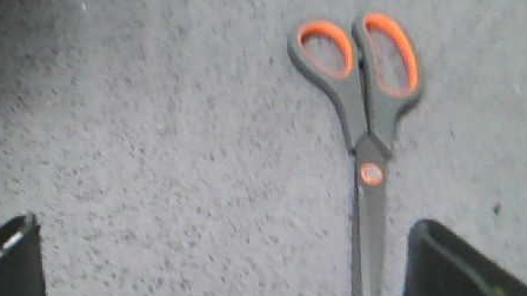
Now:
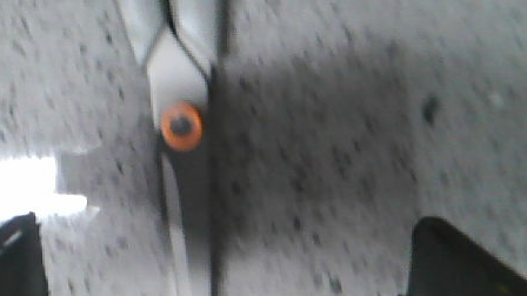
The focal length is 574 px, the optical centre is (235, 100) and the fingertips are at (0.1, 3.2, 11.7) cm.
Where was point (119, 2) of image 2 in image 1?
[347, 122]
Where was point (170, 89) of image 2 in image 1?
[366, 156]
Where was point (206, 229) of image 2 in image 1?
[379, 232]
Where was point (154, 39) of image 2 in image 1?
[361, 138]
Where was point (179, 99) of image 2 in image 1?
[371, 161]
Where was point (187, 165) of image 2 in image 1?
[372, 192]
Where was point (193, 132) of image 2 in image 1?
[377, 176]
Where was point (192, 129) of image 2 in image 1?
[376, 175]
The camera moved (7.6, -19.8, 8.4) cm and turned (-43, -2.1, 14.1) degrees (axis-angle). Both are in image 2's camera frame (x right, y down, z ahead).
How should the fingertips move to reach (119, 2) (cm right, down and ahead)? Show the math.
Same point in image 1: (347, 122)
Lens distortion: small
Without the rotation = (347, 122) rotated by (43, 2.1, -14.1) degrees = (347, -441)
Shift in y = -441 - 2 = -443 px
Pixels from centre = -441 - 100 = -541 px
Depth = (focal length * move down - pixels from centre * move ahead) / shift = (574 * (-19.8) - (-541) * 8.4) / (-443) = (-11365.2 - (-4544.4)) / (-443) = -6820.8 / (-443) = 15.4 cm
Right of the camera = (x - centre x) * depth / focal length = (119 - 235) * 15.4 / 574 = -3.1 cm
Down from the camera = (y - centre y) * depth / focal length = (2 - 100) * 15.4 / 574 = -2.6 cm
Offset = (right, down, depth) - fingertips = (-3.1, -2.6, 15.4) - (0.1, 3.2, 11.7) = (-3.2, -5.8, 3.7) cm
Between the fingers? no
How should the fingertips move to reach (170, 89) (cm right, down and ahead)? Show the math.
Same point in image 1: (366, 156)
Lens distortion: small
Without the rotation = (366, 156) rotated by (43, 2.1, -14.1) degrees = (376, -390)
Shift in y = -390 - 89 = -479 px
Pixels from centre = -390 - 100 = -490 px
Depth = (focal length * move down - pixels from centre * move ahead) / shift = (574 * (-19.8) - (-490) * 8.4) / (-479) = (-11365.2 - (-4116)) / (-479) = -7249.2 / (-479) = 15.1 cm
Right of the camera = (x - centre x) * depth / focal length = (170 - 235) * 15.1 / 574 = -1.7 cm
Down from the camera = (y - centre y) * depth / focal length = (89 - 100) * 15.1 / 574 = -0.3 cm
Offset = (right, down, depth) - fingertips = (-1.7, -0.3, 15.1) - (0.1, 3.2, 11.7) = (-1.8, -3.5, 3.4) cm
Between the fingers? no
